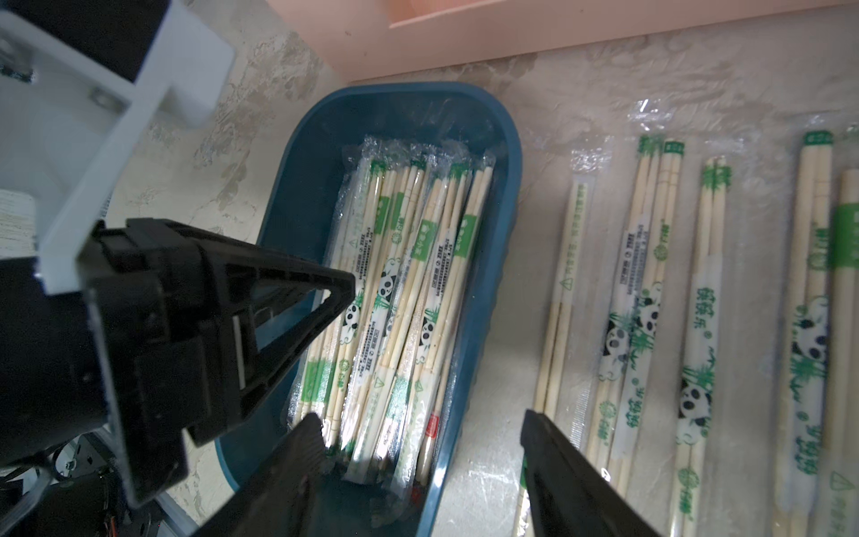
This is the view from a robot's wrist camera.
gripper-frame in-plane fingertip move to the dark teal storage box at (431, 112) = Right: 0.003 m / up: 0.083 m
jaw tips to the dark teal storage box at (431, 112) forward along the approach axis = 0.142 m
